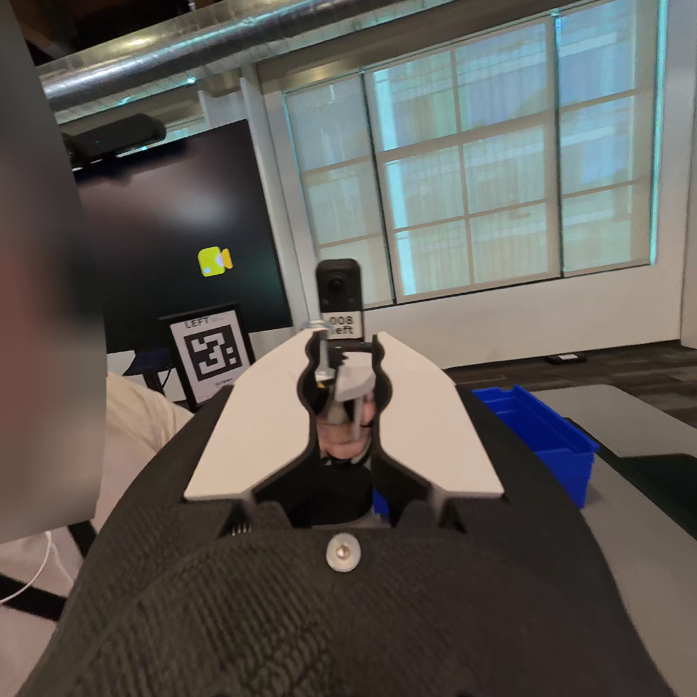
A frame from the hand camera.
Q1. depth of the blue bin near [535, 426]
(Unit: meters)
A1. The camera is 0.502 meters from the blue bin near [535, 426].

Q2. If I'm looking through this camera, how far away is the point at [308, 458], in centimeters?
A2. Close to 7.2 centimeters.

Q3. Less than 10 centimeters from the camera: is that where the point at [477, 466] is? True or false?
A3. true

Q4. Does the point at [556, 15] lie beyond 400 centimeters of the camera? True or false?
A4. false

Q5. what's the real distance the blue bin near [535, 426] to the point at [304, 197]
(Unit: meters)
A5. 2.945 meters

